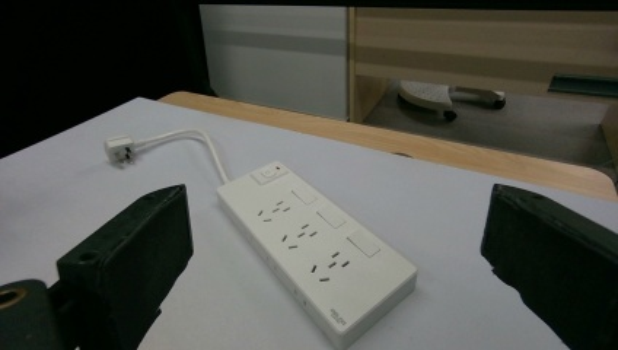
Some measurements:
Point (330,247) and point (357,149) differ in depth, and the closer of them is point (330,247).
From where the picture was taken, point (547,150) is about 149.9 cm away.
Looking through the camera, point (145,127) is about 55.3 cm away.
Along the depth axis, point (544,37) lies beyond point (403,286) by 87.5 cm.
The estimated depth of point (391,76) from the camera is 146.7 cm.
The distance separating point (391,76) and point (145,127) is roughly 119.3 cm.
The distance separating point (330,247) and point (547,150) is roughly 166.6 cm.
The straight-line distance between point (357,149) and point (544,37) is 112.4 cm.
